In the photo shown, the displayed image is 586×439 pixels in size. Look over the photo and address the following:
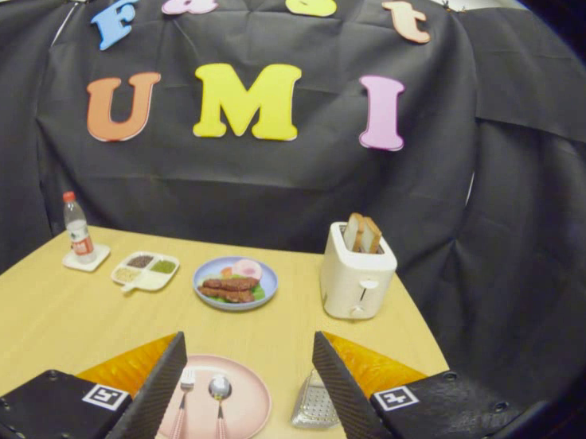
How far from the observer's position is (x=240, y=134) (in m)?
0.745

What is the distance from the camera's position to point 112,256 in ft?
1.897

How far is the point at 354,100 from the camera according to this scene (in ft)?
2.397

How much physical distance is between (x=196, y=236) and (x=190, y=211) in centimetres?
10.7

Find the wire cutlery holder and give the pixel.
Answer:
(314, 408)

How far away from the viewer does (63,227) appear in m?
0.748

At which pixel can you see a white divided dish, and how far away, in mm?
[146,270], 535 mm

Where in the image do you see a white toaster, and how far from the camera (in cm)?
(355, 276), 46.0 cm

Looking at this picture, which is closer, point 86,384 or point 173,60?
point 86,384

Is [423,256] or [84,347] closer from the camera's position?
[84,347]

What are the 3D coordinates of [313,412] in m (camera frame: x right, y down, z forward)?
(0.043, 0.311, 0.259)

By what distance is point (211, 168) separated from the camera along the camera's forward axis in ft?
2.532

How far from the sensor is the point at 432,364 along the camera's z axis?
0.369 m

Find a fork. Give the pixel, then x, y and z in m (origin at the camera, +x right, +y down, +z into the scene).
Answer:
(183, 402), at (-0.144, 0.305, 0.248)

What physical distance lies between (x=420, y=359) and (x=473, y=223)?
26.83 inches

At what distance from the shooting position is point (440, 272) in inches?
37.81

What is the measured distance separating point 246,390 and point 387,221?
776 millimetres

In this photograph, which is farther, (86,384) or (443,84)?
(443,84)

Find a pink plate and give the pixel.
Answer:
[249, 417]

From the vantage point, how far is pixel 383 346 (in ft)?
1.410

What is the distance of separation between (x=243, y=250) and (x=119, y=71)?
2.841 feet

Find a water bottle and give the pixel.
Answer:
(77, 229)

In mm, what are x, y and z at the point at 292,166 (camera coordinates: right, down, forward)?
(1, -191, 796)
